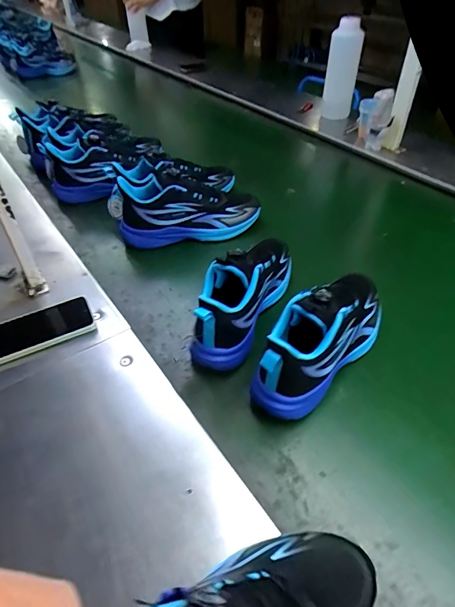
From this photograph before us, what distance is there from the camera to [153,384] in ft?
1.698

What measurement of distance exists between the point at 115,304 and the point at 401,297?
60.8cm

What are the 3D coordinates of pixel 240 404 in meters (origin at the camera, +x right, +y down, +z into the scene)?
(0.017, 0.134, 0.522)

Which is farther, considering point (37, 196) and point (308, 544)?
point (37, 196)

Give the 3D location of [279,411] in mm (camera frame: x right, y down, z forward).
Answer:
(62, 129, 473)

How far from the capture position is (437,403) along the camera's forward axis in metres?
0.543

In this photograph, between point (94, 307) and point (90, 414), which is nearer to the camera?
point (90, 414)

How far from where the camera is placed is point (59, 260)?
715mm

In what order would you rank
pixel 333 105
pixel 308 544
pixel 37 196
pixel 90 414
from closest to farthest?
pixel 308 544 → pixel 90 414 → pixel 37 196 → pixel 333 105

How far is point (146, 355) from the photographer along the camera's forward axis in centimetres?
54.8

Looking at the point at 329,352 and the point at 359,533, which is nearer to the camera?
the point at 359,533

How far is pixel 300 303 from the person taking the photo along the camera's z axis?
48.6cm

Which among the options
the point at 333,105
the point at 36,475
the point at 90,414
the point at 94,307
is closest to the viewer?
the point at 36,475

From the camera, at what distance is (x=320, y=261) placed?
1.102 m

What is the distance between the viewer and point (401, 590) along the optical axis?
0.370 m

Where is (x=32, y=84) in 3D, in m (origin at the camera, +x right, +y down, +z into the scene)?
(-0.800, -0.897, 1.627)

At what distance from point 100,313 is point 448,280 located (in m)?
0.709

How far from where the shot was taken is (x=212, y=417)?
519 mm

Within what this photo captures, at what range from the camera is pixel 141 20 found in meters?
1.772

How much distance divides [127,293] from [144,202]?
0.171 meters

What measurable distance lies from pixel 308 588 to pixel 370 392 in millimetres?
281

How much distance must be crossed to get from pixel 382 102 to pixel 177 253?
79.0 centimetres

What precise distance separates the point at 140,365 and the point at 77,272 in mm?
239
